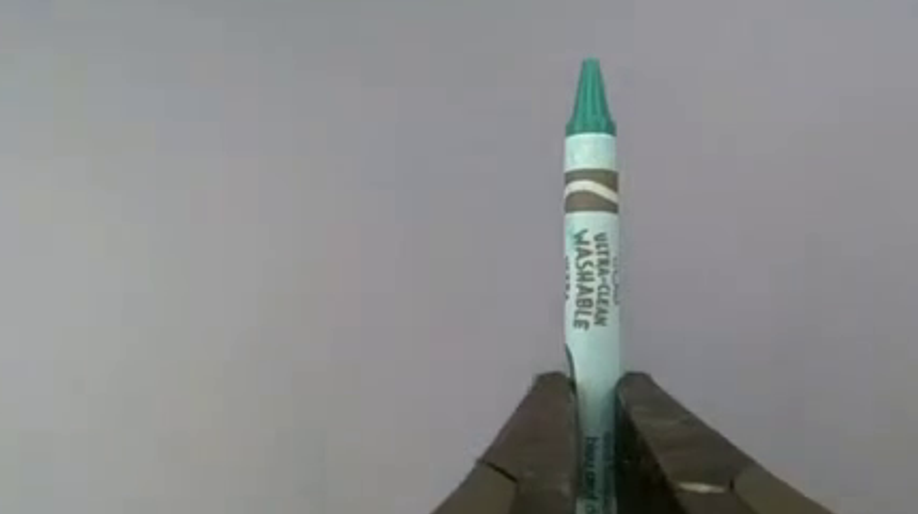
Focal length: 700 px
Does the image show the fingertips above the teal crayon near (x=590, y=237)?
no

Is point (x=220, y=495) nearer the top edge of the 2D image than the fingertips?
no

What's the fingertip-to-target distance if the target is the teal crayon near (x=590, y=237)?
about 0.028 m

